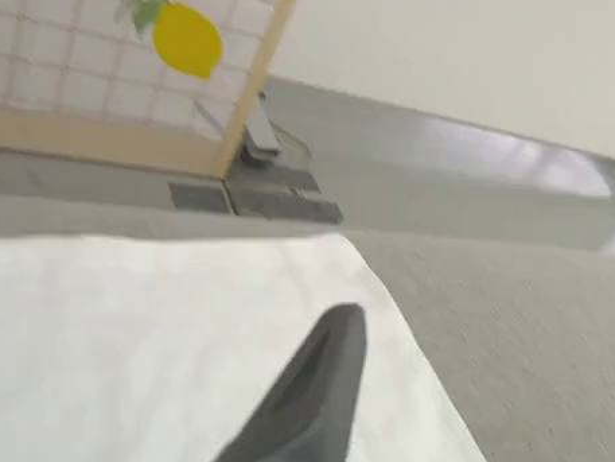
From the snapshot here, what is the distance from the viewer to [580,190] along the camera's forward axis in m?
1.556

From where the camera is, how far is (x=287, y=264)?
1.230ft

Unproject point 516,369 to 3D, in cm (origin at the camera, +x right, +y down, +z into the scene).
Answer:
(12.5, 8.4, 38.7)

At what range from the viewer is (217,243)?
1.229 ft

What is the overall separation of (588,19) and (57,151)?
0.936 metres

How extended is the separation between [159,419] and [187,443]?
1.5 cm

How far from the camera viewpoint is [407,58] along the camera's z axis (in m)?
1.183

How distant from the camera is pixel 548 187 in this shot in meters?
1.490

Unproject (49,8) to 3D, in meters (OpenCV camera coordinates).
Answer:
(-0.261, -0.229, 0.775)

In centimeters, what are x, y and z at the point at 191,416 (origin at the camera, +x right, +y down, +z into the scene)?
(-4.5, 7.4, 27.6)

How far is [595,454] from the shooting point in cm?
35.7

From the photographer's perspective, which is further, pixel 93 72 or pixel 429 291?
pixel 93 72

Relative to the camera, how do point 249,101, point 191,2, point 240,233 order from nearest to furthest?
point 240,233 < point 191,2 < point 249,101

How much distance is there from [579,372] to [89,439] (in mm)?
297

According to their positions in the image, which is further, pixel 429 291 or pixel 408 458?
pixel 429 291

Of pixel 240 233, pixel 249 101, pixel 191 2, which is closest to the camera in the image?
pixel 240 233

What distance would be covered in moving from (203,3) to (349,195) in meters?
0.406

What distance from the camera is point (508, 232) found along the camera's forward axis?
127.1 centimetres

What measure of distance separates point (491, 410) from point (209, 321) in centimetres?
15.9

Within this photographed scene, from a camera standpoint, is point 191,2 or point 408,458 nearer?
point 408,458

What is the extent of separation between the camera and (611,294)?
0.500 m

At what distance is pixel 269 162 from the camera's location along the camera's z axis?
1049 mm

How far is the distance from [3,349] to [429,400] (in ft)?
0.632
